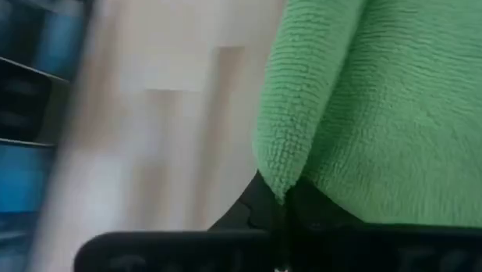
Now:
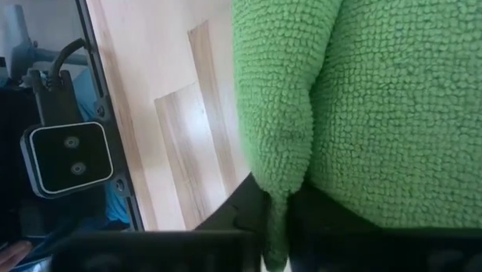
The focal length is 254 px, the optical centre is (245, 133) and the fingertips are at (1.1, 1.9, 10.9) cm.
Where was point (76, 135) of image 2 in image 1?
[31, 83]
